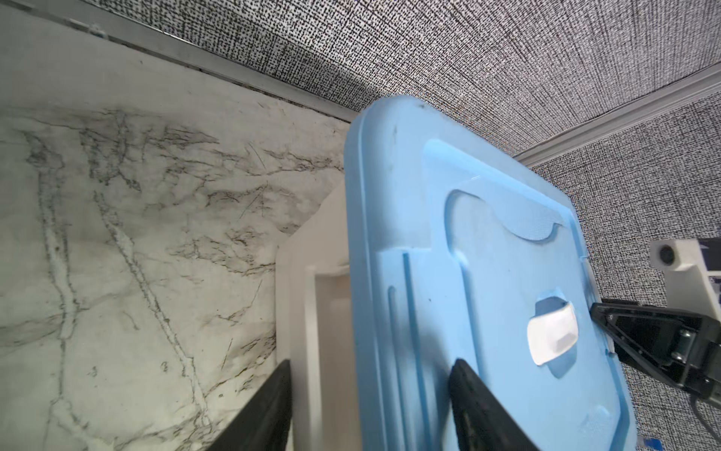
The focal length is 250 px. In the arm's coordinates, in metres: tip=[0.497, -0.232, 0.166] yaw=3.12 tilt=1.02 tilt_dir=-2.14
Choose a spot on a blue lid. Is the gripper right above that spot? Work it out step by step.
Blue lid: at (466, 243)
Going straight down, the gripper lands at: (369, 377)
Error right in the image: about 0.044 m
Error up in the image: about 0.052 m
Image right, in the arm's axes = (cos(yaw), sin(yaw)) = (cos(3.12), sin(3.12)) = (-1.000, 0.022)
Image up, in the arm's axes = (-sin(yaw), cos(yaw)) = (-0.022, -1.000)
Move = error right * image right + error up * image up = 0.044 * (-1.000, 0.022) + 0.052 * (-0.022, -1.000) = (-0.045, -0.051) m
Goal = tip + move = (0.497, -0.232) + (-0.045, -0.051) = (0.452, -0.283) m
Length of the move = sqrt((-0.045)^2 + (-0.051)^2) = 0.068 m
Lined up (within 0.02 m)? 0.068 >= 0.02, so no
